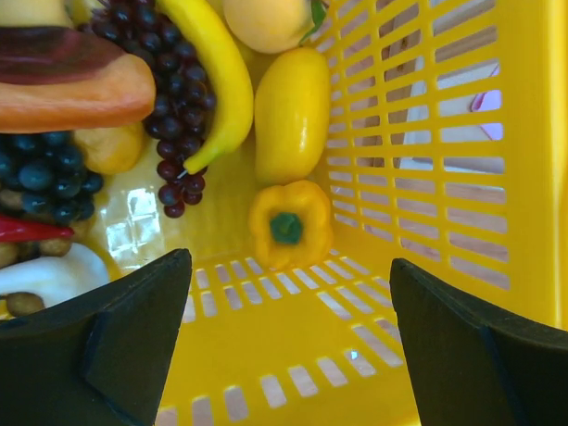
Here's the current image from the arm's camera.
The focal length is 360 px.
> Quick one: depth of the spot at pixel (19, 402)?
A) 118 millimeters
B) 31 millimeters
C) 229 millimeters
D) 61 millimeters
D
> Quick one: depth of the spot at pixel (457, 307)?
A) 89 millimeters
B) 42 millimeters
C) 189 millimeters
A
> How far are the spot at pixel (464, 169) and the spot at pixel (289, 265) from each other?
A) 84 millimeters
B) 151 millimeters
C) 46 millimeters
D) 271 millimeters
B
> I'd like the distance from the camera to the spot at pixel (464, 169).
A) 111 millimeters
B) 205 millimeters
B
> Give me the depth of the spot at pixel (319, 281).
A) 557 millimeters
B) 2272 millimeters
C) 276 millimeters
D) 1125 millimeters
C
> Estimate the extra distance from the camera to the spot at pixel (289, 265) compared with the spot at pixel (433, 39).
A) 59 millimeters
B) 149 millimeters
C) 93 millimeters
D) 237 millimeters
C
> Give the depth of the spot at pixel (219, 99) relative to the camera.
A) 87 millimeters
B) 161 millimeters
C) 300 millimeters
C
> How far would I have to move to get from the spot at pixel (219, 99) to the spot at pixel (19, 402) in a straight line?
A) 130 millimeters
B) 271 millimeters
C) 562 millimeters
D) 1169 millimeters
B
